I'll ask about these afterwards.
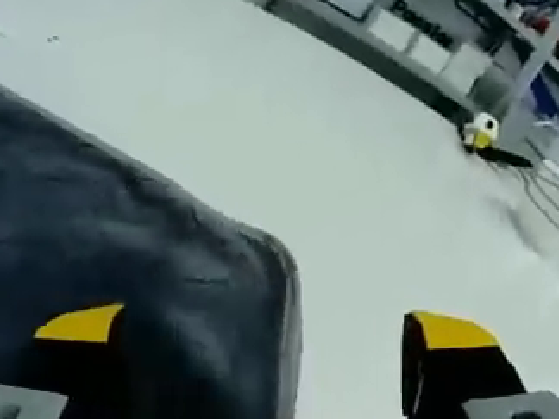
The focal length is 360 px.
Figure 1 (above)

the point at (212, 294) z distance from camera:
0.188 metres
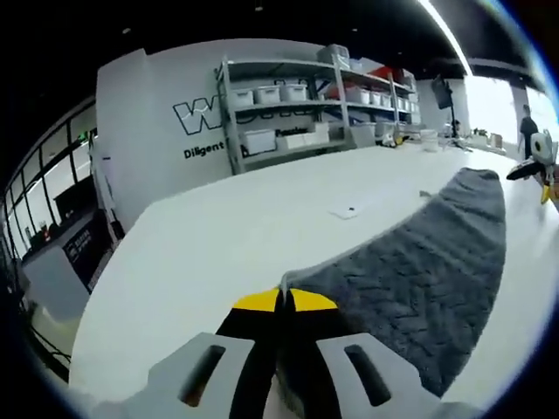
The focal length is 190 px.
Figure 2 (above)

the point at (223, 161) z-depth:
2.299 metres
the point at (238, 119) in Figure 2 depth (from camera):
2.223 metres
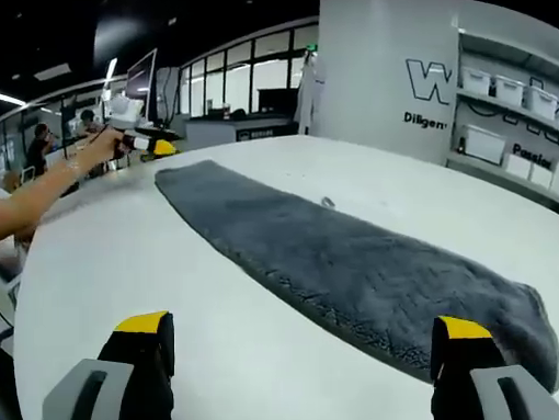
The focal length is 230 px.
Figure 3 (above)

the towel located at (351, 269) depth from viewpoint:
0.230 metres
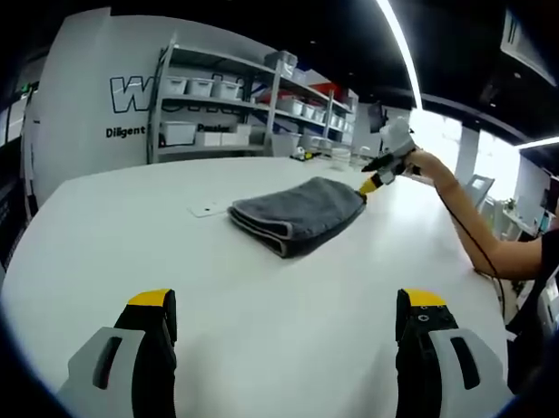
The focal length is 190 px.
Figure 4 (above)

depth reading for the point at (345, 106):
3.783 metres
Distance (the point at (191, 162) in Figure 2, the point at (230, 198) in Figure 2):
1.982 metres
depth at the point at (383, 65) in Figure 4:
2.807 metres
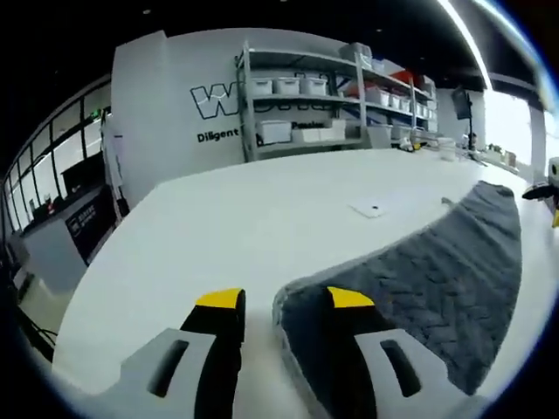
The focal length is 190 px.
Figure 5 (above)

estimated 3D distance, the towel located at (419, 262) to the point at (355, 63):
2.733 metres
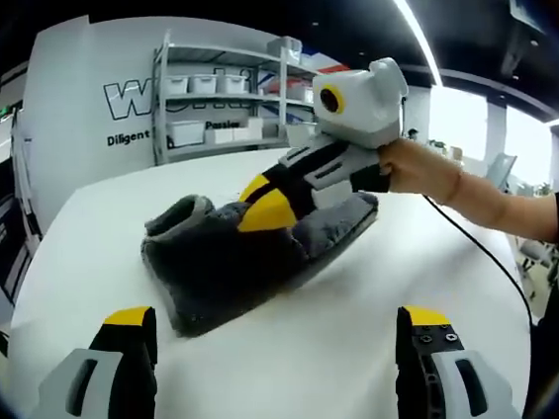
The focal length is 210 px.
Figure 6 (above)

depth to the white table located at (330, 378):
0.109 metres
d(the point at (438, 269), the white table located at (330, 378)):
0.212 metres
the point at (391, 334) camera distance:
0.139 metres
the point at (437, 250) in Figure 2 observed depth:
0.155 metres
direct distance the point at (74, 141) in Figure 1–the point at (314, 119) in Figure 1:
0.306 metres
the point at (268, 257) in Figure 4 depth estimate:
0.256 metres
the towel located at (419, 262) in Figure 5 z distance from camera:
0.143 metres
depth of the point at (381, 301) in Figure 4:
0.188 metres
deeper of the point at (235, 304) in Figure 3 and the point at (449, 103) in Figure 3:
the point at (449, 103) in Figure 3
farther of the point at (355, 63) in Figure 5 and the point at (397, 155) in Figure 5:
the point at (355, 63) in Figure 5
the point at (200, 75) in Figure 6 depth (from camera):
1.789 metres
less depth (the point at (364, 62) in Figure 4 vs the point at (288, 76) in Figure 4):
the point at (288, 76) in Figure 4
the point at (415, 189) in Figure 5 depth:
0.345 metres
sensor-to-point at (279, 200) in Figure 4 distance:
0.373 metres
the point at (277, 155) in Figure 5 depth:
2.420 metres
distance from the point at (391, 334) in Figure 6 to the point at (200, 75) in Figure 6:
2.441 metres
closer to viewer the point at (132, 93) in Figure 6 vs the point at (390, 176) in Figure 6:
the point at (390, 176) in Figure 6
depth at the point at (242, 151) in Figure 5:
2.308 metres
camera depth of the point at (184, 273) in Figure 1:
0.188 metres
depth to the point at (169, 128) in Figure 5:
1.786 metres
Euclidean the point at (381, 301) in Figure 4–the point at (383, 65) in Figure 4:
4.658 metres
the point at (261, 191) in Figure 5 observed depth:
0.395 metres
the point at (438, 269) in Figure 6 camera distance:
0.215 metres
